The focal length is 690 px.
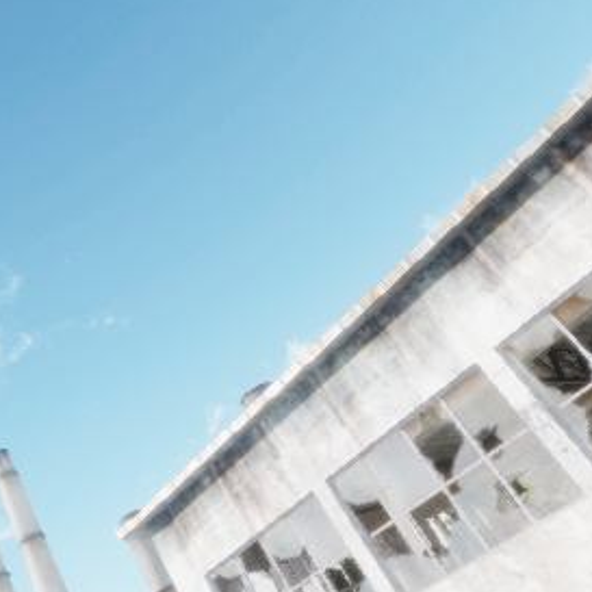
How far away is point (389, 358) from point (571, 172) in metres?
4.12

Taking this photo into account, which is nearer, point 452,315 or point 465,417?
point 452,315

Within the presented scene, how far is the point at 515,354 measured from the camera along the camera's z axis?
1514 centimetres

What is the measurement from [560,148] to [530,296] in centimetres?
231

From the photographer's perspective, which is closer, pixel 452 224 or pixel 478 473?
pixel 452 224

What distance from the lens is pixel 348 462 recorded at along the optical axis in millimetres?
13690

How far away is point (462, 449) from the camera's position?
30557 mm

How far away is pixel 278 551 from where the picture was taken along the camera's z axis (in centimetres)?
1890

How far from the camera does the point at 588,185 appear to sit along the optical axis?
11914 mm

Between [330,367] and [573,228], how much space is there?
15.5ft

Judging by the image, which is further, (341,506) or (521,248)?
(341,506)

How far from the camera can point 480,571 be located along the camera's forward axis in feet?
39.6

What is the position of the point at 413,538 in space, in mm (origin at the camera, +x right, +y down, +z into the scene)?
(2494, 5490, 15844)

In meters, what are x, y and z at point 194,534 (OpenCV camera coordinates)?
(-2.40, 5.62, 15.61)

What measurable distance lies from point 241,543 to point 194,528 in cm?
142

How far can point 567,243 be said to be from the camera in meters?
12.0

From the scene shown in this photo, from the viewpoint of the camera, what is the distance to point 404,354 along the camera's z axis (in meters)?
13.2

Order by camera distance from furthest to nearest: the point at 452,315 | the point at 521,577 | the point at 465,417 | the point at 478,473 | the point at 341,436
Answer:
the point at 478,473 → the point at 465,417 → the point at 341,436 → the point at 452,315 → the point at 521,577

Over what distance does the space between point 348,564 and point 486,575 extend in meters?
30.1

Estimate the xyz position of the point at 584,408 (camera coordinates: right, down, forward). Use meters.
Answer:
(9.59, 4.10, 26.23)

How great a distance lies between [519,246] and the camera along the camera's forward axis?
40.6ft

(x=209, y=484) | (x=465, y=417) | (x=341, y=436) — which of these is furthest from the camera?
(x=465, y=417)

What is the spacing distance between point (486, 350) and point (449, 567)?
231 inches
